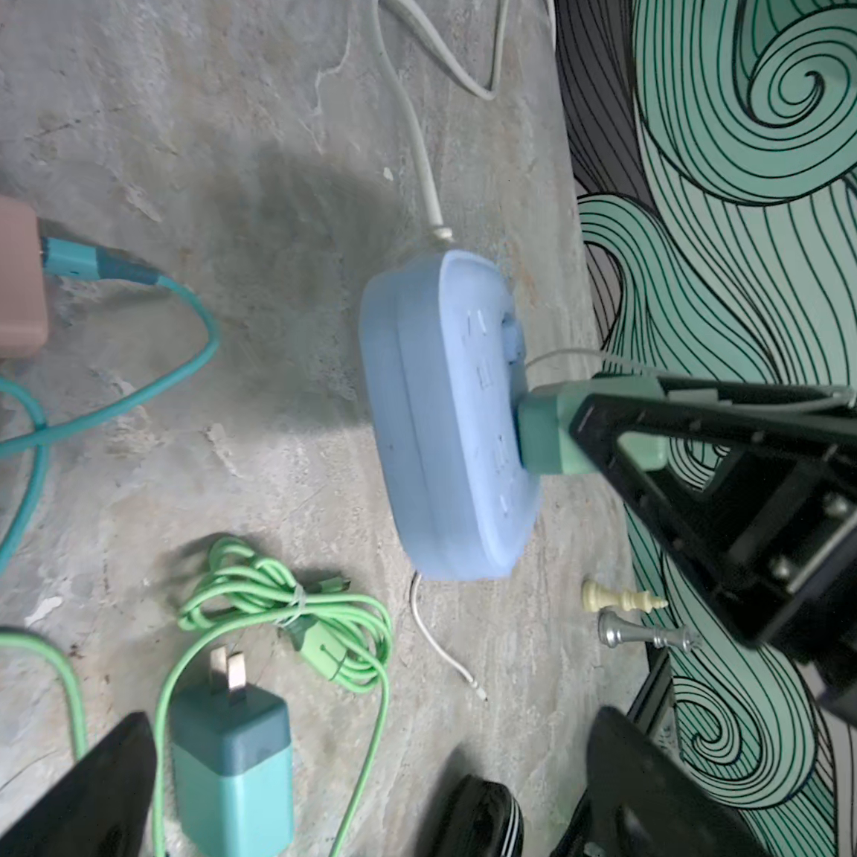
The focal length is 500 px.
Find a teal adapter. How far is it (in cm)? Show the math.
Location: (229, 719)
Edges: (173, 769), (291, 759)
Apparent size = √((291 − 173)² + (769 − 759)²) = 118 px
Physical size ≈ 4.1 cm
Distance = focal length × physical size ÷ apparent size = 500 × 4.1 ÷ 118 = 17.4 cm
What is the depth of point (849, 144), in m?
0.439
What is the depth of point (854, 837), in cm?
52.4
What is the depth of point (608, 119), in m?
0.556
